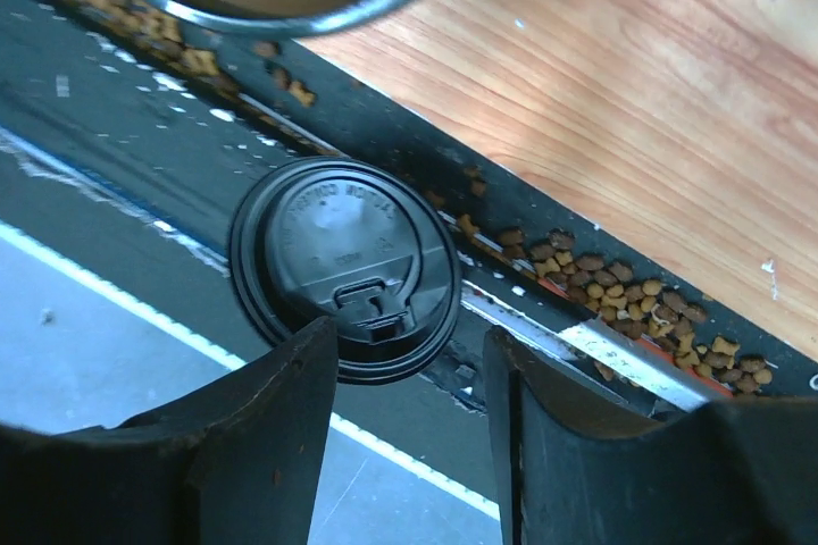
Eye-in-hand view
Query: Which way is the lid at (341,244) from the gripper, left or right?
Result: Left.
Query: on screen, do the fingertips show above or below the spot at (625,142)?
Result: Below.
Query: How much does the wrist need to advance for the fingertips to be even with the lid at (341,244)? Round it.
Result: About 5 centimetres.
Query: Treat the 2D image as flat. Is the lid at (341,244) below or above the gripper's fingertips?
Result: Above.
